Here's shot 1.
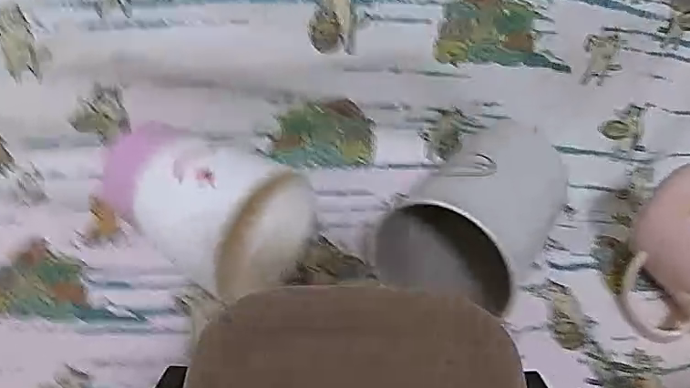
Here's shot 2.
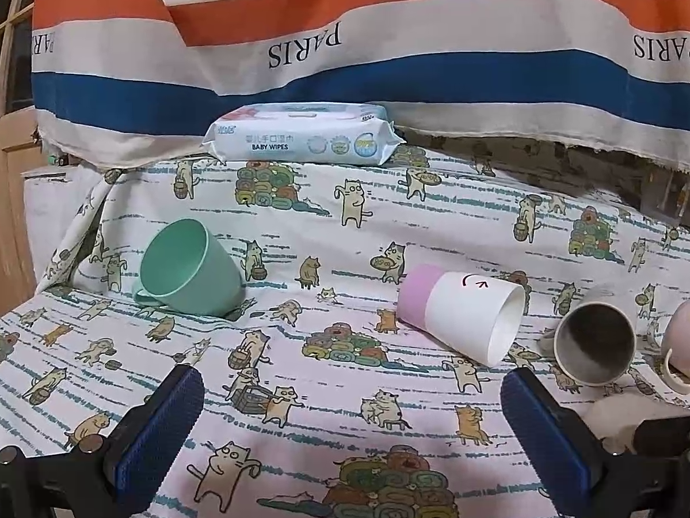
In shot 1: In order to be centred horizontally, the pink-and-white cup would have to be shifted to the right.
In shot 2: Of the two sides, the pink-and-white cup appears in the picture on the right.
